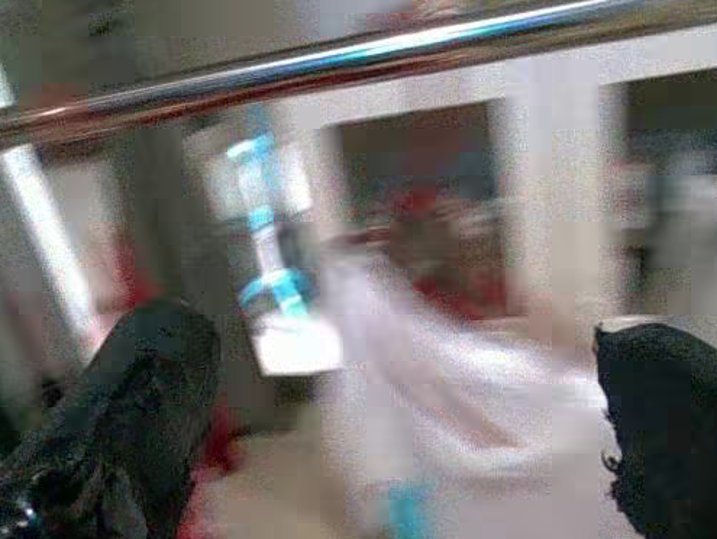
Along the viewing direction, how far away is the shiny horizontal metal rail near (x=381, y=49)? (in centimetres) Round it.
23 centimetres
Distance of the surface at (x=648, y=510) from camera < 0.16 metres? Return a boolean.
true
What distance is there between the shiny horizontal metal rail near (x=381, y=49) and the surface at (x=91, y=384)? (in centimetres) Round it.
20 centimetres
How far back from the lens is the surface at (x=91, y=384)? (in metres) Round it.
0.07 metres
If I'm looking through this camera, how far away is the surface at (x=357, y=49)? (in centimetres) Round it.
24 centimetres
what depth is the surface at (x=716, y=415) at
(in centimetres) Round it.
7 centimetres
